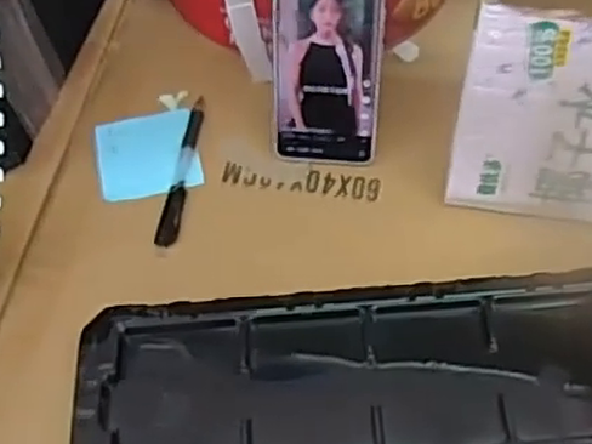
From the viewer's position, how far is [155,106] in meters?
0.697

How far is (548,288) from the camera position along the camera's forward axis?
55.5 centimetres

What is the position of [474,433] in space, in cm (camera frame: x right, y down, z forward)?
(11.4, 13.2, 52.6)

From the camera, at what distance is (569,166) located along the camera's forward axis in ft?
1.834

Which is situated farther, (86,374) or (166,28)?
(166,28)

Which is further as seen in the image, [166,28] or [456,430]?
[166,28]

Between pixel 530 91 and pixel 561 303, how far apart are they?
0.149 m

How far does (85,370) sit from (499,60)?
1.062 feet

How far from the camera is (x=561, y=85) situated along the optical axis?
485 mm

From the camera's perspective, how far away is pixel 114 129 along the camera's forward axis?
26.31 inches

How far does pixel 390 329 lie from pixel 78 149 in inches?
11.33

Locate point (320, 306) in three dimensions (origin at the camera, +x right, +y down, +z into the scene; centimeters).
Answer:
(1.9, 5.5, 56.2)

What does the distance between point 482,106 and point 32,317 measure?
0.335 meters

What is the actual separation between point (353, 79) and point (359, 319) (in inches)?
6.95

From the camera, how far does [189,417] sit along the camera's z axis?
21.33 inches

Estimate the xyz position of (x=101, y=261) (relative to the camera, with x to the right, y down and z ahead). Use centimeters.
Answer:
(-13.6, 2.6, 61.1)

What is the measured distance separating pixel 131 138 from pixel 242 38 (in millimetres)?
117

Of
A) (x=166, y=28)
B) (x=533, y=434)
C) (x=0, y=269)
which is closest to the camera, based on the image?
(x=533, y=434)

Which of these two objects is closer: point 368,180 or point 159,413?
point 159,413

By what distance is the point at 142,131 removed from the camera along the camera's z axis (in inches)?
26.23

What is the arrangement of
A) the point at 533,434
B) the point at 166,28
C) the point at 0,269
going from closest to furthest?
the point at 533,434 → the point at 0,269 → the point at 166,28

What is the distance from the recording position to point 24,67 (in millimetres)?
624

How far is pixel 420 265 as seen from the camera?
61.6 centimetres
